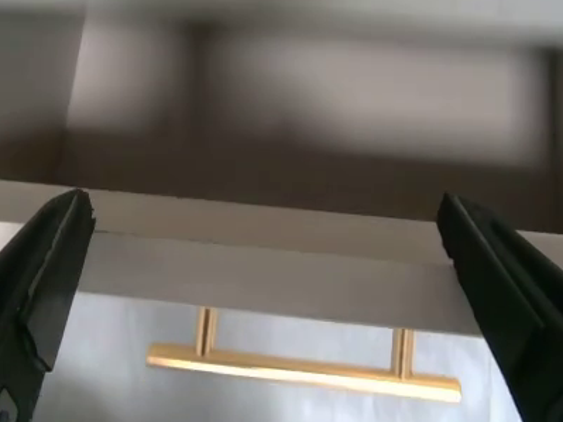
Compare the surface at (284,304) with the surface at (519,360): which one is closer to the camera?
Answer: It looks like the surface at (519,360) is nearer.
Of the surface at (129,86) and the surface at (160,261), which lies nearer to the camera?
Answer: The nearer one is the surface at (160,261).
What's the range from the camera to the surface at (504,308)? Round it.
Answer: Roughly 10 cm from the viewpoint.
